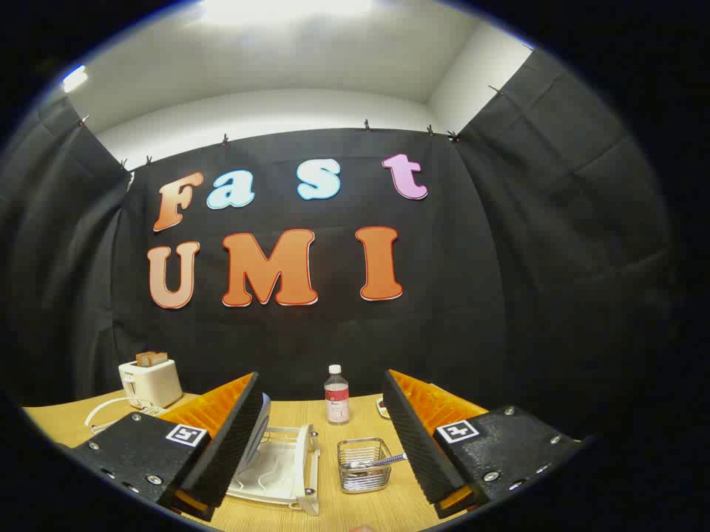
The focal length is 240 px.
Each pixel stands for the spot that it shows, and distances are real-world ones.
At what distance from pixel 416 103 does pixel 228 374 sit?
7.025 ft

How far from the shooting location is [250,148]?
93.9cm

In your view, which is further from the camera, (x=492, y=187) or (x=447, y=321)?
(x=492, y=187)

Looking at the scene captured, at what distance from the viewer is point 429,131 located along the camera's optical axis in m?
1.109

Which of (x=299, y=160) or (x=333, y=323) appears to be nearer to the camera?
(x=333, y=323)

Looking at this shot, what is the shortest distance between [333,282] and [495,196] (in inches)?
33.01

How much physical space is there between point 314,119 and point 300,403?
4.902 feet

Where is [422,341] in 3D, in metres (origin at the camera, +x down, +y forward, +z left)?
(0.305, 0.808, -0.250)

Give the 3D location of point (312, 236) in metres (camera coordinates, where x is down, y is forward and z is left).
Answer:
(-0.124, 0.850, 0.150)

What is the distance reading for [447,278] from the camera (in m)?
0.870

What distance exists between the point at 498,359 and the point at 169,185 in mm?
1669

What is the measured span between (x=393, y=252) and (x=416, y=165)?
51.8cm

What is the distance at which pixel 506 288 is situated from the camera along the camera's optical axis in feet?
2.782

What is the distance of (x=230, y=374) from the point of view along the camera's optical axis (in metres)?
0.680

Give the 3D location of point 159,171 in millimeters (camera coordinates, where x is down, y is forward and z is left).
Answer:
(-585, 842, 965)

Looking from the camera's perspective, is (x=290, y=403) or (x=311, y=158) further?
(x=311, y=158)

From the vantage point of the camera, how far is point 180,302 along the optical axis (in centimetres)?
72.2

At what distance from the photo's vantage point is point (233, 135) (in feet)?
3.198

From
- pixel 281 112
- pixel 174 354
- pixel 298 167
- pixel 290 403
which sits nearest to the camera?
pixel 290 403

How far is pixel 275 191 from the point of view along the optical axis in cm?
88.5

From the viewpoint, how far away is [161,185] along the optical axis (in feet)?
2.711

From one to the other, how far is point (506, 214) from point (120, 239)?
172.2cm

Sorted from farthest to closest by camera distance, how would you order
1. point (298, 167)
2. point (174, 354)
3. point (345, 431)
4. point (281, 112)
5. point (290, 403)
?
point (281, 112)
point (298, 167)
point (174, 354)
point (290, 403)
point (345, 431)
